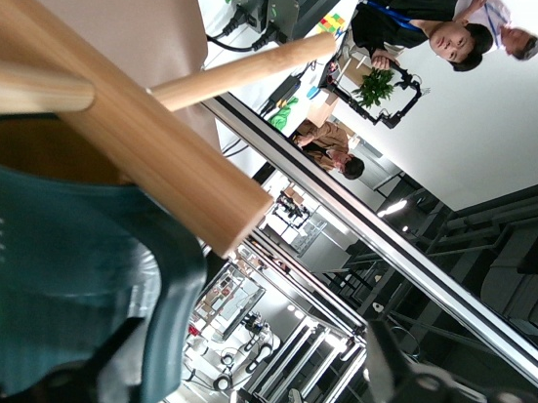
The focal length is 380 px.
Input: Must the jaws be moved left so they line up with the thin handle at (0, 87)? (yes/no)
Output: Yes.
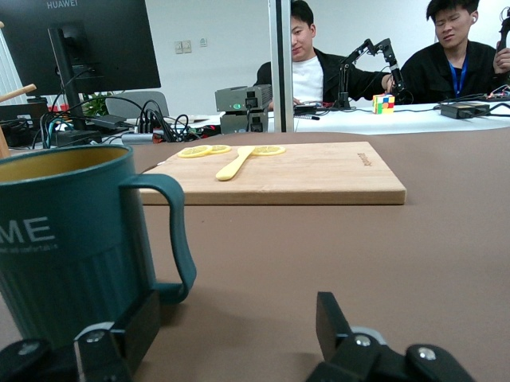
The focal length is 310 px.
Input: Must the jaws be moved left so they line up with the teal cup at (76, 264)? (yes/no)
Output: Yes.
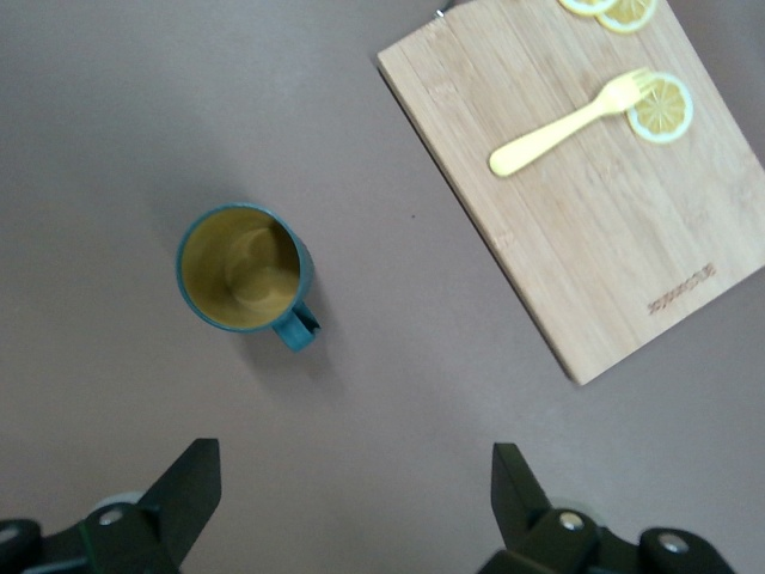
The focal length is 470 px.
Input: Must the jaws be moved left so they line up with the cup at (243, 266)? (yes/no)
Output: Yes.
